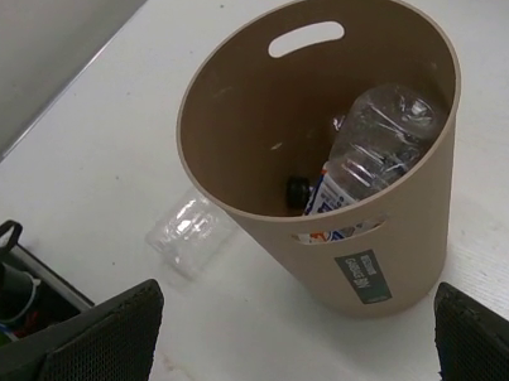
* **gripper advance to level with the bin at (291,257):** 13 centimeters
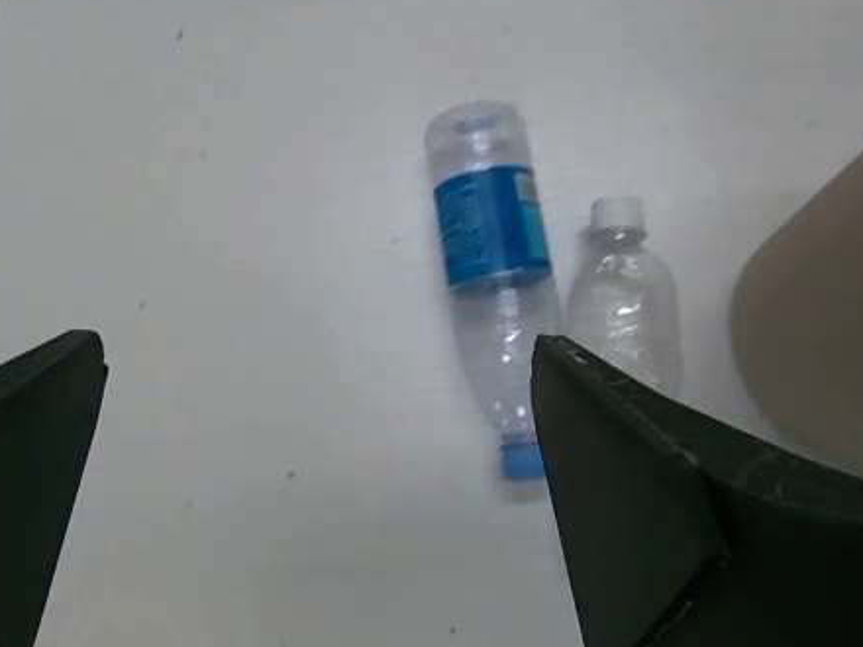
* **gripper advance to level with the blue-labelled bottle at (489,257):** 20 centimeters
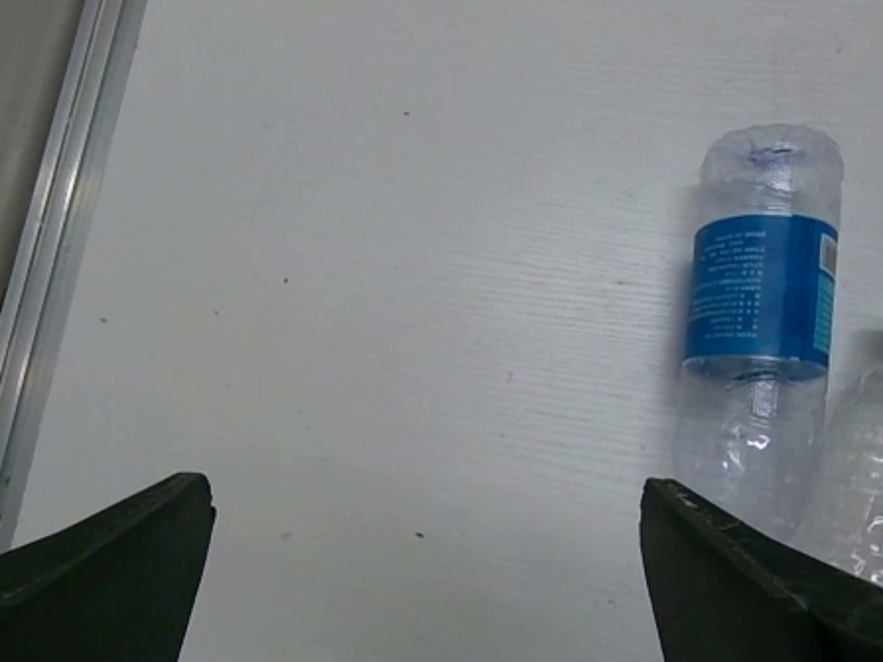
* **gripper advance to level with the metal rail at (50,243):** 29 centimeters
